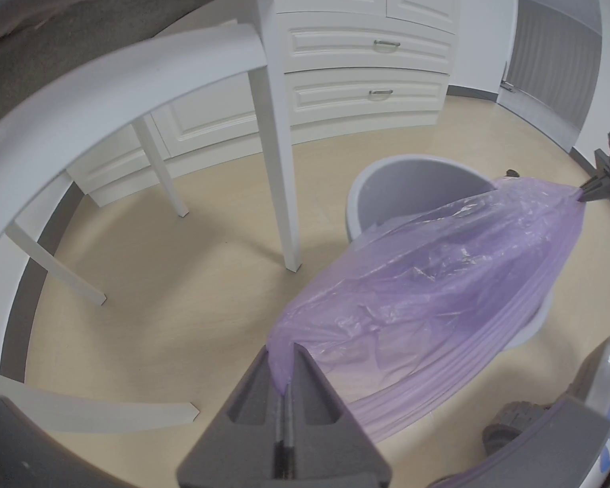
Which is further off, the surface at (457,174) or the surface at (169,90)?
Answer: The surface at (457,174)
From the camera, how far is the surface at (205,269)? Roughly is fine.
Answer: Roughly 42 cm
Tell me the distance from the viewpoint to the surface at (276,155). Roughly is fine.
Answer: Roughly 21 cm
The surface at (185,241): more than 96 cm from the lens or not?
Answer: Nope
Please verify whether the lens is less than 79 cm from the surface at (339,218).
Answer: Yep
Quick one: depth of the surface at (158,329)? Roughly is fine.
Answer: Roughly 33 cm
